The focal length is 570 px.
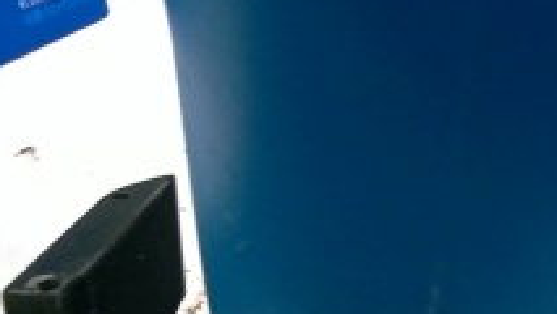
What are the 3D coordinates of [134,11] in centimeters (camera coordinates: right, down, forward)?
(-9.6, -9.8, 39.8)

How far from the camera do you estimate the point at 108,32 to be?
372 mm

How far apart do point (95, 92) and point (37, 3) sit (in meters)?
0.080

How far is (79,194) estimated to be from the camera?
24.3 centimetres

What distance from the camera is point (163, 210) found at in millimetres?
94

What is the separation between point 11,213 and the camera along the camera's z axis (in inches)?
9.31

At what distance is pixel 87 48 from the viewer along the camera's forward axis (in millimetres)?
355

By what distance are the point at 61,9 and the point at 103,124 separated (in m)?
0.116

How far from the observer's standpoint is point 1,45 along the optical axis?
1.109 feet

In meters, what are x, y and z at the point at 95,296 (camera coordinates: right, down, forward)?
(-0.022, 0.017, 0.072)

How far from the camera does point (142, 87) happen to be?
0.311 m

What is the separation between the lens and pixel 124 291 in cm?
8.0

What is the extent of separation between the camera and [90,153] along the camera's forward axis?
267 mm

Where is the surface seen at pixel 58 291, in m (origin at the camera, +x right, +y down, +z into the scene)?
(-0.025, 0.015, 0.067)
